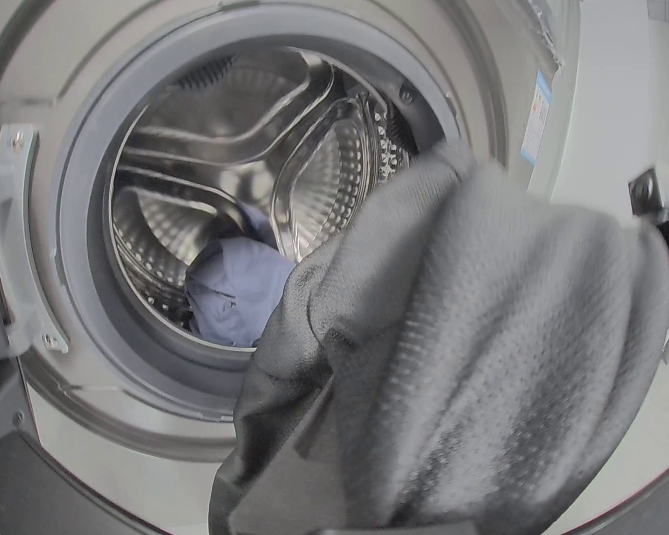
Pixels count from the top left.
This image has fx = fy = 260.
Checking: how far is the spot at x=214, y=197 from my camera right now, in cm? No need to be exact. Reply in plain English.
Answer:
The spot at x=214, y=197 appears at a camera distance of 38 centimeters.
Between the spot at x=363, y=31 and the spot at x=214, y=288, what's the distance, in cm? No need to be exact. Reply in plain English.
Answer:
The 3D distance between the spot at x=363, y=31 and the spot at x=214, y=288 comes to 36 centimeters.
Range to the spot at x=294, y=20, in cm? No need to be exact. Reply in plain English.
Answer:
The spot at x=294, y=20 appears at a camera distance of 9 centimeters.
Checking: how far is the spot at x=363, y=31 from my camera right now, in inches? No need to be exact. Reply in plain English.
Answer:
Along the camera's viewing axis, the spot at x=363, y=31 is 4 inches out.
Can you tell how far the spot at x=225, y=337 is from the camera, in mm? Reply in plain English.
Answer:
From the lens, the spot at x=225, y=337 is about 356 millimeters away.
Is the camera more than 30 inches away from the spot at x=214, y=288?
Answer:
No
